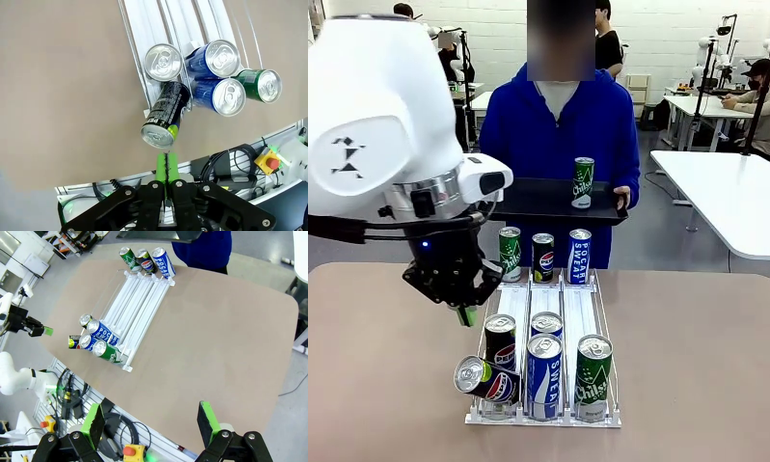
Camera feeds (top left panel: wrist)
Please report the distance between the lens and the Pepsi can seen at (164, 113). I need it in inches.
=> Approximately 9.8 in.
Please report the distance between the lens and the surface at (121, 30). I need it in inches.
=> Approximately 12.6 in.
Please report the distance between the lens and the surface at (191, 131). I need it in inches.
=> Approximately 14.9 in.
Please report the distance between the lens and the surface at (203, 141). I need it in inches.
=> Approximately 15.2 in.
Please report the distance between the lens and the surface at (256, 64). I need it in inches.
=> Approximately 13.8 in.
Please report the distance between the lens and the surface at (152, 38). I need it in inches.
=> Approximately 12.7 in.
